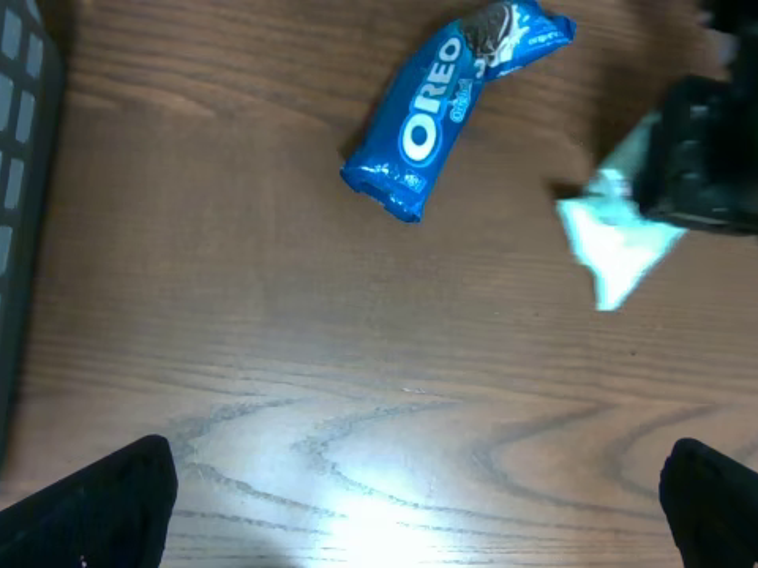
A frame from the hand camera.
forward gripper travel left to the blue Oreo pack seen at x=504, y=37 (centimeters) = 28.2
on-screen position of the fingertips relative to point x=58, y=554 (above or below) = above
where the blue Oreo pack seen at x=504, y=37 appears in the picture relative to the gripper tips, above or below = above
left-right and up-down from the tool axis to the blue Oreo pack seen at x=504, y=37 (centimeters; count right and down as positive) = [5.5, -7.1]
